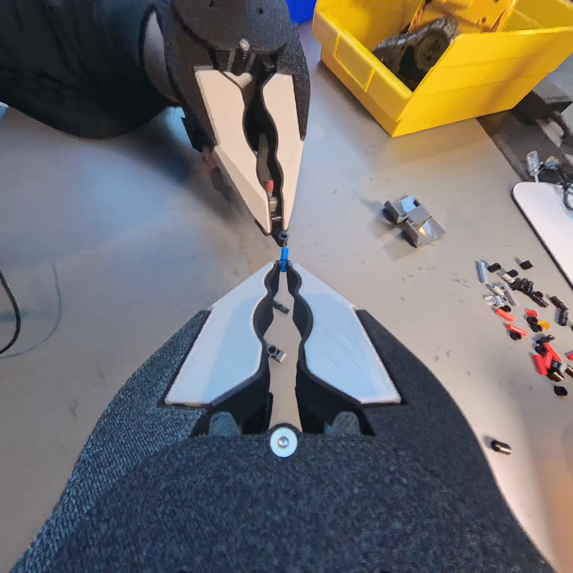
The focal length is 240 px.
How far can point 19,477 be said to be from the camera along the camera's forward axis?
0.13 m

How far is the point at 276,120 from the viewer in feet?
0.54

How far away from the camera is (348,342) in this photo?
0.266 ft

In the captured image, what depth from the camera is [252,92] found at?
17.3cm

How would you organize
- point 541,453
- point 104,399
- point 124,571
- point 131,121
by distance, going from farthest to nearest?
point 131,121, point 541,453, point 104,399, point 124,571

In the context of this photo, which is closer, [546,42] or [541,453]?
[541,453]

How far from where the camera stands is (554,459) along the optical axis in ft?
0.57

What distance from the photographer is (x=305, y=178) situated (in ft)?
0.85

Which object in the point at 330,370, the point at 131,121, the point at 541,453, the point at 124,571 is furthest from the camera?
the point at 131,121

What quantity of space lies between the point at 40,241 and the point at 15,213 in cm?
3.6

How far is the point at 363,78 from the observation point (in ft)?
0.96

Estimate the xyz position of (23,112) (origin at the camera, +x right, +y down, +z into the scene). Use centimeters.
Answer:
(-25.8, -17.0, 23.6)

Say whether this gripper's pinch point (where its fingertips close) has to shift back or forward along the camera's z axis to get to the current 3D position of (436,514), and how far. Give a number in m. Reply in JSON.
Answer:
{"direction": "back", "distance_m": 0.111}

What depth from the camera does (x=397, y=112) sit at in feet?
0.90

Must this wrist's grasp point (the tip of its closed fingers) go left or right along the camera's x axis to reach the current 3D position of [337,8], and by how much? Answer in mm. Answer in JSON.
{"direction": "right", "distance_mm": 69}

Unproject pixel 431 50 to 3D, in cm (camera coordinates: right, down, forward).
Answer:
(17.7, -28.7, 29.3)

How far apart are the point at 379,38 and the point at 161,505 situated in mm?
570

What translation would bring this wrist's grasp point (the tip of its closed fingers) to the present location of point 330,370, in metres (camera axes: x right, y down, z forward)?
(0.013, 0.039, -0.081)

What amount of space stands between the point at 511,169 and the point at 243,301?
423 mm

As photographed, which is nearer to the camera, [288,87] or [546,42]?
[288,87]

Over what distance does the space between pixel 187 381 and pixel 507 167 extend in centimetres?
45.2

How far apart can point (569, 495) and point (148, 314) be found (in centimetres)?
32.2

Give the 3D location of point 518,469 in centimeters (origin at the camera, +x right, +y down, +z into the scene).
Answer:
(16.2, 12.8, 16.8)

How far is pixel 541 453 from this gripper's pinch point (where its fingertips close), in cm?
23.1

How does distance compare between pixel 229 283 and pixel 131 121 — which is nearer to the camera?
pixel 229 283

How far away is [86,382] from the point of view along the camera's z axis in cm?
15.2

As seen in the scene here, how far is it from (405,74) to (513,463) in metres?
0.45
